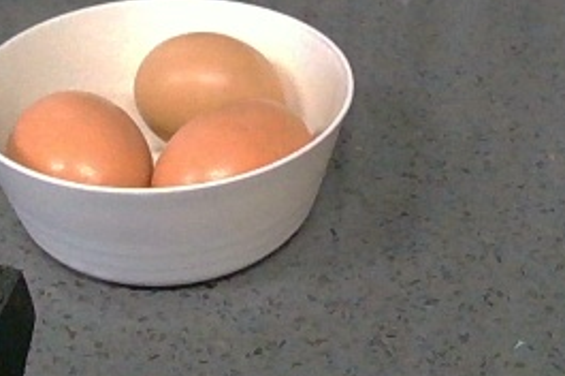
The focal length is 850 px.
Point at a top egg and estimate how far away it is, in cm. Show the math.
Location: (201, 71)
Edges: (134, 98), (265, 59)
Span in the image = sqrt((265 - 134)**2 + (98 - 59)**2) = 137 px
Physical span ~ 4.7 cm
Distance = focal length * physical span / span in the image = 850 * 4.7 / 137 = 29.2 cm
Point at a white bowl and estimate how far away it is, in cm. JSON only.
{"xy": [197, 231], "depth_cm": 23.0}
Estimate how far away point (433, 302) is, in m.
0.250
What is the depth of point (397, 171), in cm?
30.6
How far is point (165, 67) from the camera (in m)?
0.288
